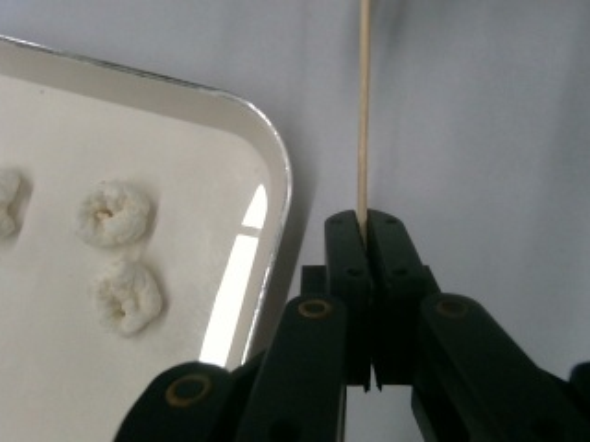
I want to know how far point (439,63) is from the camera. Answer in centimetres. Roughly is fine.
about 13 centimetres
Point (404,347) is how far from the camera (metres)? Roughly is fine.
about 0.07 metres
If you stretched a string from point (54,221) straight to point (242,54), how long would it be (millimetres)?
about 89 millimetres
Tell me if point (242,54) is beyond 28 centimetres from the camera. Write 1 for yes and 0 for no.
0
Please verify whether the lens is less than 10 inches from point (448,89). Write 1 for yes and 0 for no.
1
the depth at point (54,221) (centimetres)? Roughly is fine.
about 14 centimetres
